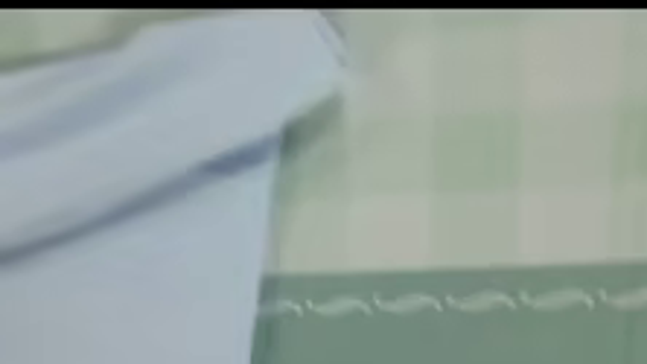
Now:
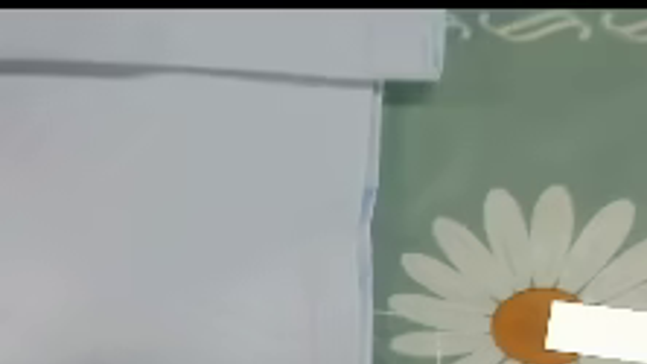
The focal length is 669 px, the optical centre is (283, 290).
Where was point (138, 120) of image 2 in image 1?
out of view
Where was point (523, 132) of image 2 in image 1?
out of view
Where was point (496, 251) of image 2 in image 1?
out of view
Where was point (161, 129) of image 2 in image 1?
out of view
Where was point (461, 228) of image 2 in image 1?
out of view
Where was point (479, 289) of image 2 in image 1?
out of view
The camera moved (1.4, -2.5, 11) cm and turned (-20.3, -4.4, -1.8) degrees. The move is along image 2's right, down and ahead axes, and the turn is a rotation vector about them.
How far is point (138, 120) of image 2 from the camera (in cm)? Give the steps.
Match in image 1: out of view, so can't triangulate
Depth: about 26.0 cm
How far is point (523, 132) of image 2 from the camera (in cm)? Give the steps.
Match in image 1: out of view, so can't triangulate
Depth: about 22.3 cm
